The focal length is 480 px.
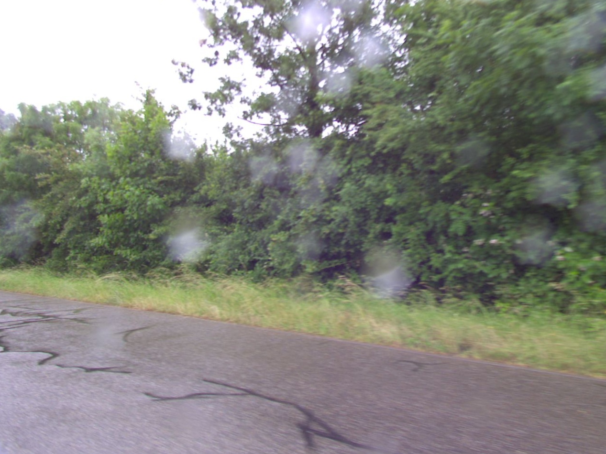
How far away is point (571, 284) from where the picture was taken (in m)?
7.79

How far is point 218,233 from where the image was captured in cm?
1400

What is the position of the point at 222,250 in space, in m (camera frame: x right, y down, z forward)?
(-2.26, 0.64, 13.45)

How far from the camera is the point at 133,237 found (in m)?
15.2

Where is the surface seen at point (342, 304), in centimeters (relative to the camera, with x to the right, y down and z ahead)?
(73, 138, 867)

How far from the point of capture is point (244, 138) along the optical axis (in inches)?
544

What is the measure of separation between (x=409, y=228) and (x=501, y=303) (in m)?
2.12

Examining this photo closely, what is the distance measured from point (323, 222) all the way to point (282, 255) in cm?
124

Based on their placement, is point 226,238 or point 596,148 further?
point 226,238

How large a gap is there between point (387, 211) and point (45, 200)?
16.4m

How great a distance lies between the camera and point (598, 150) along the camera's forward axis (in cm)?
794

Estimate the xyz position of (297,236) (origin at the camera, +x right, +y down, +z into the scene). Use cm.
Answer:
(-12, 21, 1112)

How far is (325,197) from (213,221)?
15.9ft

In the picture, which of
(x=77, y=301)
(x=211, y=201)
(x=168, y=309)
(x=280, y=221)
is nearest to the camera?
(x=168, y=309)

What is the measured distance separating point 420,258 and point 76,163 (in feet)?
46.8

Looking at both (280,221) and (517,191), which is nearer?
(517,191)

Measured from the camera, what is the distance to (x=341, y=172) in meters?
10.4

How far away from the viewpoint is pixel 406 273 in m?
9.77

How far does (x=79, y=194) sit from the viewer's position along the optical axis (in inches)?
678

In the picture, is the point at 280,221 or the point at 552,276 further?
the point at 280,221

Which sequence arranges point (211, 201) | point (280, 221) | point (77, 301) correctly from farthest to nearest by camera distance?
point (211, 201) > point (77, 301) > point (280, 221)

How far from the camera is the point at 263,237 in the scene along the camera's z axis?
40.0 ft

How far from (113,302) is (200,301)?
3.19m
